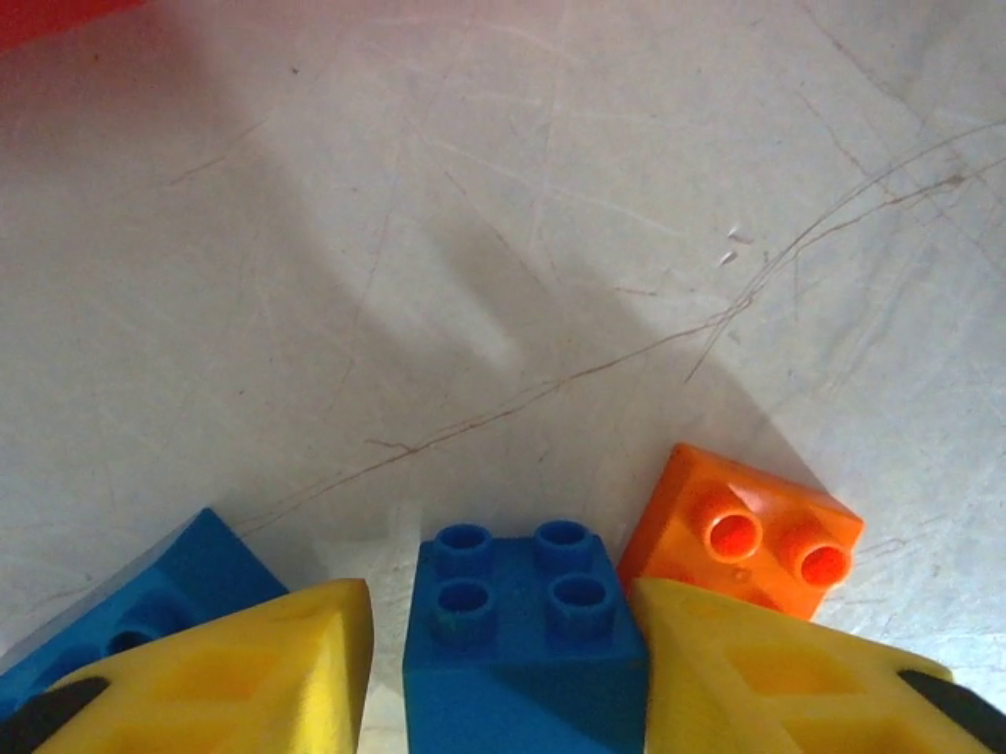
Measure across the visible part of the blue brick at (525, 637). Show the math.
Actual span ≈ 3.2 cm
Edges: (407, 637), (642, 637)
Span in pixels = 642 − 407 = 235 px
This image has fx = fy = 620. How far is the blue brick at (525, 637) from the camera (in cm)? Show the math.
Depth = focal length × actual span ÷ span in pixels = 620 × 3.2 ÷ 235 = 8.4 cm
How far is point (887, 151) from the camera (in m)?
0.09
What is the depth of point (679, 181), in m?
0.09
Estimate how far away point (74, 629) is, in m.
0.09
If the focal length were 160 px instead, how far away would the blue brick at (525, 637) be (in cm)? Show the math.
Depth = focal length × actual span ÷ span in pixels = 160 × 3.2 ÷ 235 = 2.2 cm
